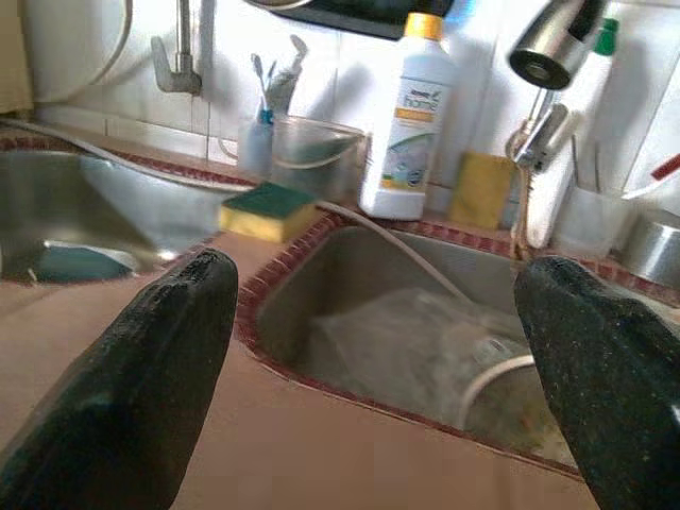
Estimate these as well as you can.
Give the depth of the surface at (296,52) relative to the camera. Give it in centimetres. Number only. 48.7
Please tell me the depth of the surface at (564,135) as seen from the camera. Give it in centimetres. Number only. 44.7
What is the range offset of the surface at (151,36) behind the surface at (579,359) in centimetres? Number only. 53.6
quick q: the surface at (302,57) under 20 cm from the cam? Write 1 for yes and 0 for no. 0
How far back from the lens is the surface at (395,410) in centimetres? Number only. 22.0
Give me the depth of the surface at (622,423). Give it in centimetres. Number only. 6.6
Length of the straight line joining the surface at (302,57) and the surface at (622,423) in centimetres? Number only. 50.3
